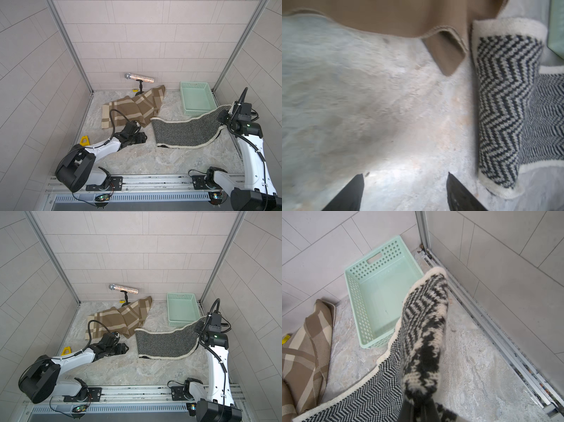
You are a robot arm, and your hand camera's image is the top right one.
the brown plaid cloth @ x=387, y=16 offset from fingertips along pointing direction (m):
0.084
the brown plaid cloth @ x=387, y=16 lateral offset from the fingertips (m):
left: 0.020
